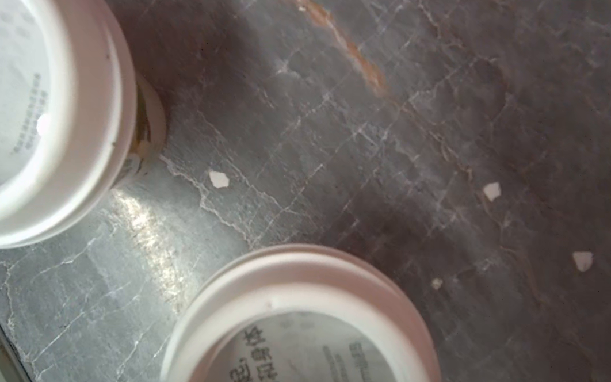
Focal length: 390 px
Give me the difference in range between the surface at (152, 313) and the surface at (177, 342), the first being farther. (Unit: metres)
0.077

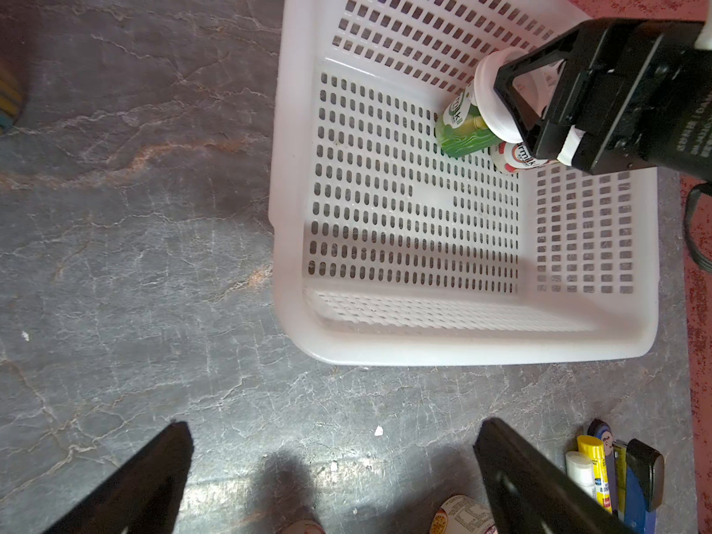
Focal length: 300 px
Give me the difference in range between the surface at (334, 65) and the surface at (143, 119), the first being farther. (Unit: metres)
0.064

